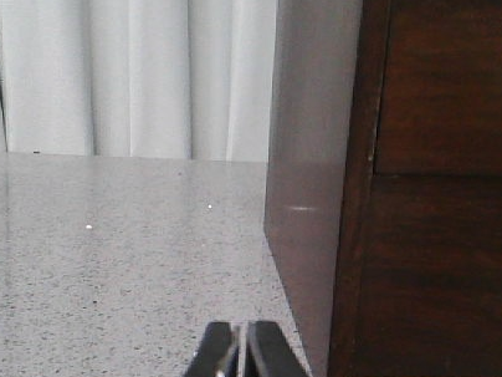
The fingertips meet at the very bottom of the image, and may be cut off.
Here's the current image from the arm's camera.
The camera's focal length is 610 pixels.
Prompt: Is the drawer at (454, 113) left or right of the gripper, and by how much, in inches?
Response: 4 inches right to line up with the drawer at (454, 113).

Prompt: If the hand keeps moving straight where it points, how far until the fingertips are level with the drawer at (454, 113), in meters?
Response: Looks like 0.16 meters.

